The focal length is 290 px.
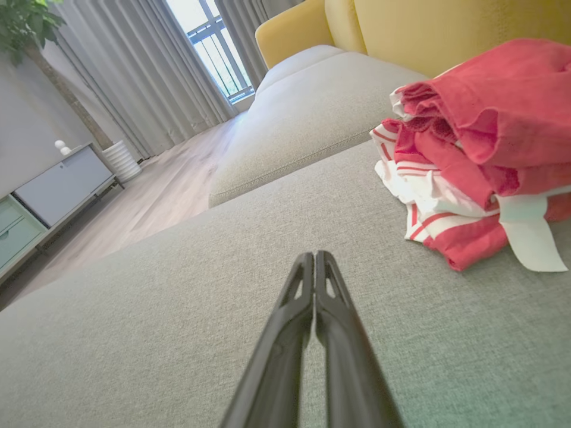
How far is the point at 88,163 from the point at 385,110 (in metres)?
2.911

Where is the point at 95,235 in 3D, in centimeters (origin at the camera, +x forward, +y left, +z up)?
(212.2, 131.2, -15.4)

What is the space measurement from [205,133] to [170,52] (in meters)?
0.911

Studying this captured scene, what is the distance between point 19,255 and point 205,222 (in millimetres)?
2220

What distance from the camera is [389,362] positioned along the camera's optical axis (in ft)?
0.461

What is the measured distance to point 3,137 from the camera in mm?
2418

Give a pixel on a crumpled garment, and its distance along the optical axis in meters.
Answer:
[530,131], 0.125 meters

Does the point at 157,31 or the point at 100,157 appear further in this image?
the point at 157,31

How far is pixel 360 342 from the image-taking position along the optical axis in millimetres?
64

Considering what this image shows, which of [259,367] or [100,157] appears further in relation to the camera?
[100,157]

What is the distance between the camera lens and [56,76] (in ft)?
9.639

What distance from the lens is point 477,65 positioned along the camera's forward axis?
0.697ft

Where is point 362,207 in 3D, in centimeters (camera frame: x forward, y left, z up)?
(25.3, -6.7, 0.5)

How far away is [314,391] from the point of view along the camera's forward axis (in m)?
0.146

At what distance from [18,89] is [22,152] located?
0.635 m

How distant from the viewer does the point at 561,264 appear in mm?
138

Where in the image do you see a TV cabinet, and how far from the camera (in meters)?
(8, 220), 1.955 meters

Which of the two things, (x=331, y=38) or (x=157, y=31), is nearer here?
(x=331, y=38)

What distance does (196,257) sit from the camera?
1.026ft
